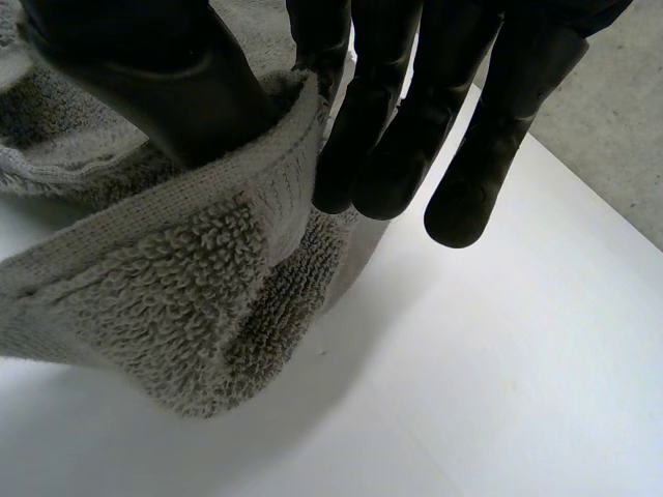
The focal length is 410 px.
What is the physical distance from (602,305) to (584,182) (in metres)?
0.28

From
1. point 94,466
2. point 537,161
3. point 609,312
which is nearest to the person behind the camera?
point 94,466

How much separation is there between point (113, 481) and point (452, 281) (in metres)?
0.22

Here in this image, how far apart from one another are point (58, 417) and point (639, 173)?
65.7 cm

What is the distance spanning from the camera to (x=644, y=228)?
21.46 inches

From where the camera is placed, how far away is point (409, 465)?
20.3 cm

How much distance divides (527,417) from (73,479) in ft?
0.79

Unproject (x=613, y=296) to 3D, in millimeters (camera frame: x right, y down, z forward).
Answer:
(273, 49, 386)

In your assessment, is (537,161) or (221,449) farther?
(537,161)

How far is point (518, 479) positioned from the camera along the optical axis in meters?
0.23

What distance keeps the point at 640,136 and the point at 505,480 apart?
504mm

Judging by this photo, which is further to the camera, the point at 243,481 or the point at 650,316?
the point at 650,316

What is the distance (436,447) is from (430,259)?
0.12 metres

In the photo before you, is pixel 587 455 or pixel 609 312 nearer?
pixel 587 455

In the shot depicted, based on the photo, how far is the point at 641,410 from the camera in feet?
0.98

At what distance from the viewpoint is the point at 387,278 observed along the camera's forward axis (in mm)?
259

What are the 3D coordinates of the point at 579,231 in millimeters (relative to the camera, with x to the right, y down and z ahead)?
(278, -15, 447)

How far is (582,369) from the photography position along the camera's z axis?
0.979ft

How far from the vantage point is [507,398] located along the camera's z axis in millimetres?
253

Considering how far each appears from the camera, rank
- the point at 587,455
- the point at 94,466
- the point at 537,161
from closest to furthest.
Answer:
the point at 94,466, the point at 587,455, the point at 537,161

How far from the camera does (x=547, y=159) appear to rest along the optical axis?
1.801 feet

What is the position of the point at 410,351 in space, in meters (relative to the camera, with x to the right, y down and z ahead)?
(0.048, 0.062, 0.239)

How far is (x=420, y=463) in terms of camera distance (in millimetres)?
206
